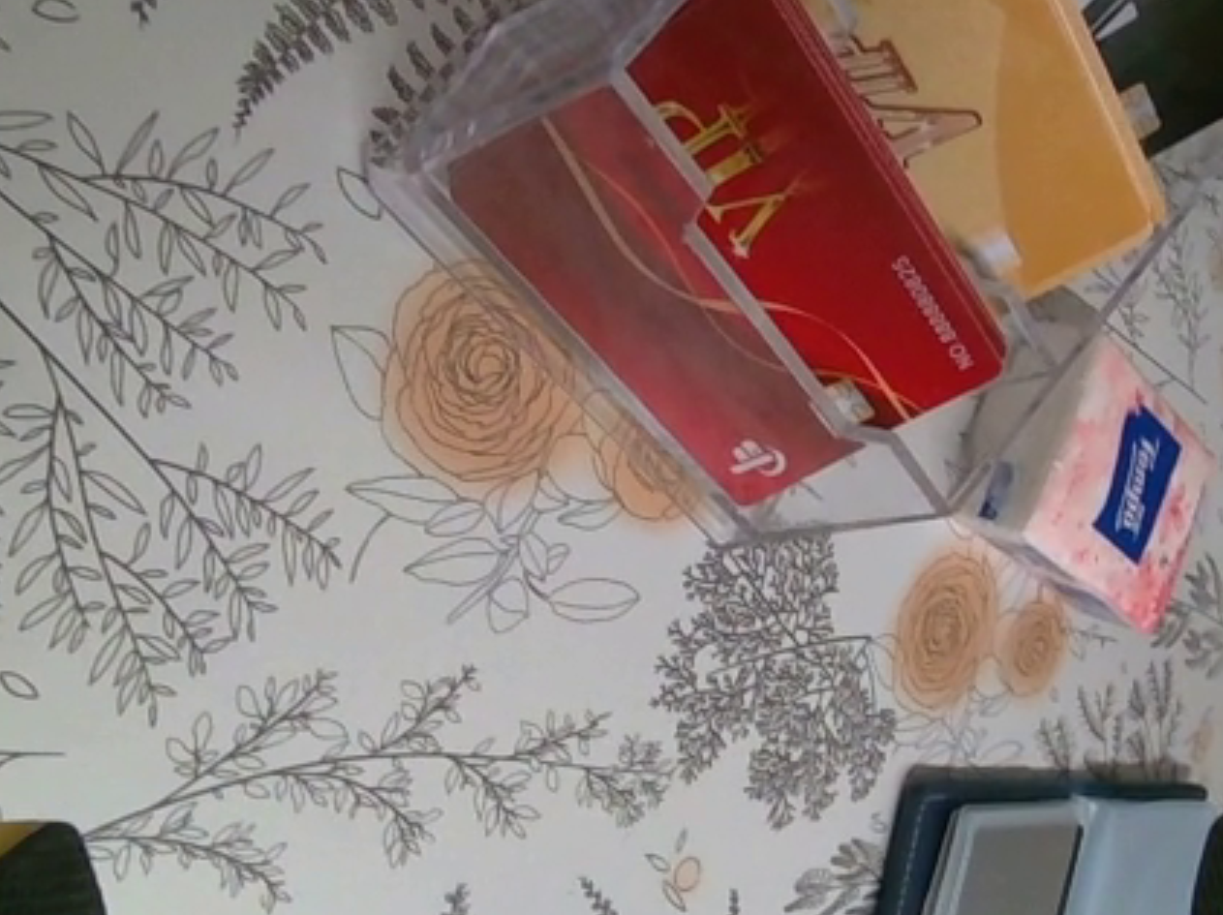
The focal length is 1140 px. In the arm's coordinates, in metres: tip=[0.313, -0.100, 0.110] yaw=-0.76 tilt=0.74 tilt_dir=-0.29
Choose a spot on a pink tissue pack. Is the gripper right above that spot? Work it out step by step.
Pink tissue pack: pixel (1093, 495)
Spot straight below the gripper: (229, 621)
Gap right in the image ≈ 0.189 m
Gap up in the image ≈ -0.001 m
Image right, in the arm's axes = (cos(yaw), sin(yaw)) = (cos(-0.76), sin(-0.76)) = (0.725, -0.689)
Image up, in the arm's axes = (-sin(yaw), cos(yaw)) = (0.689, 0.725)
Move = gap right × image right + gap up × image up = 0.189 × (0.725, -0.689) + (-0.001) × (0.689, 0.725) = (0.136, -0.131) m
New position = tip + move = (0.313, -0.100) + (0.136, -0.131) = (0.449, -0.231) m
Distance to move = √(0.136² + (-0.131)²) = 0.189 m
Lined up (within 0.02 m)? 0.189 ≥ 0.02, so no
